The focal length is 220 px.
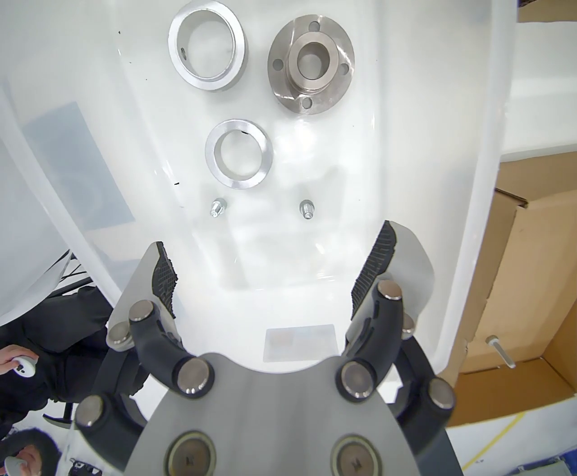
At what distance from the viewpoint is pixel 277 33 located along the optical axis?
0.133 m

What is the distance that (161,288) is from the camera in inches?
3.68

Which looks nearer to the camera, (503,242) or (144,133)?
(503,242)

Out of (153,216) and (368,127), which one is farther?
(153,216)

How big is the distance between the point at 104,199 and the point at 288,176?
6.81 inches

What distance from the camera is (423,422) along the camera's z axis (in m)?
0.058

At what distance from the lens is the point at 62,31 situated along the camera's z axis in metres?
0.134

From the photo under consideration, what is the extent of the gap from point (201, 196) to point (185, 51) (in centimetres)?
10.4

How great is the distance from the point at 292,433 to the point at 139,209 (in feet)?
0.703

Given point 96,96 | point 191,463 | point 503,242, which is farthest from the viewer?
point 96,96

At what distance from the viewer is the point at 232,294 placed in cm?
24.9

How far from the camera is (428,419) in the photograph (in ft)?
0.190

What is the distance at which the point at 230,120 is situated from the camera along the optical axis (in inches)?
5.86

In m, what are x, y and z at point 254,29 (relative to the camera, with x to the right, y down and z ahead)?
(-0.014, -0.130, 0.133)

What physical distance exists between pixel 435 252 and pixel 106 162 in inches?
12.29

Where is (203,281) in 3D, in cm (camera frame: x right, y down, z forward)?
(-8.3, 5.6, 24.2)

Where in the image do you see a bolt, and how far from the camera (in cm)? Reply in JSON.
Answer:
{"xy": [306, 208], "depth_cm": 18.2}

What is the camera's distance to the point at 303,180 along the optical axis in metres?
0.180
